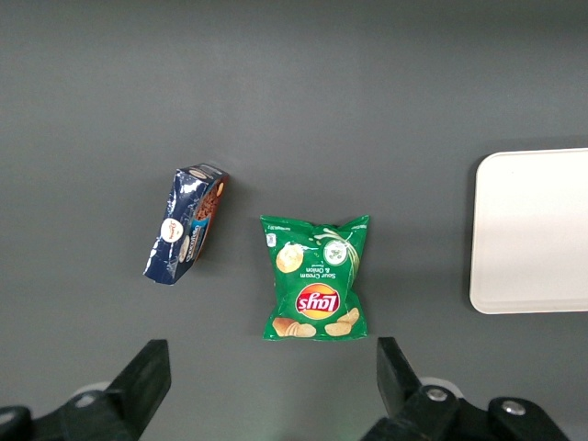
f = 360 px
Depth of the surface at (459,243) from the viewer? Use mm. Format: JSON
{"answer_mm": 565}

How far back from the lens is the surface at (292,199)? Use mm. Format: JSON
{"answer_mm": 554}

Tell me whether the surface at (16,364) is closer to the camera than the surface at (278,147). Format: JSON
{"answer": false}

Find the distance between the surface at (331,130) and the camera. Use mm. Format: JSON
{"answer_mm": 529}

how far apart the surface at (16,364) and the surface at (331,130)
Use mm. Format: JSON
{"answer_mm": 670}

